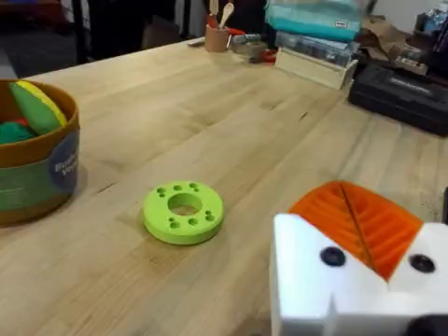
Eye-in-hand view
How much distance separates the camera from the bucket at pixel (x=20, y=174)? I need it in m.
I'd say 0.288 meters.
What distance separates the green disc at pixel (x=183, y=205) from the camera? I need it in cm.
37.9 centimeters, roughly.
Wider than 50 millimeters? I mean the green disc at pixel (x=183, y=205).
Yes.
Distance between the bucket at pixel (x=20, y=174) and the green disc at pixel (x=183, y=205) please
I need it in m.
Approximately 0.154 meters.
